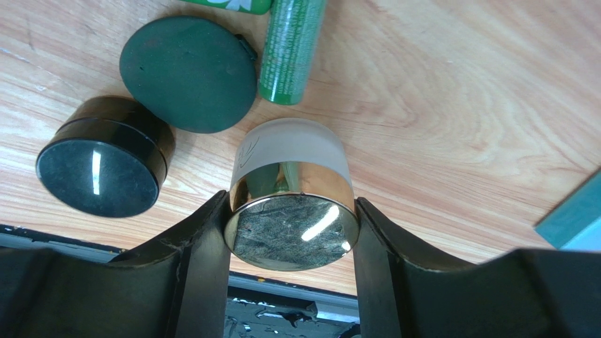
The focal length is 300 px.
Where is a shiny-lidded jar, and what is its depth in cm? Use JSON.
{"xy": [293, 224], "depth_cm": 11.8}
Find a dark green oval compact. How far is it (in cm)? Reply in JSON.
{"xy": [186, 64], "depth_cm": 11.4}
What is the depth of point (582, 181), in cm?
19.4
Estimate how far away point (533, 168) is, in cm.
18.3
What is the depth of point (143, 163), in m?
0.119
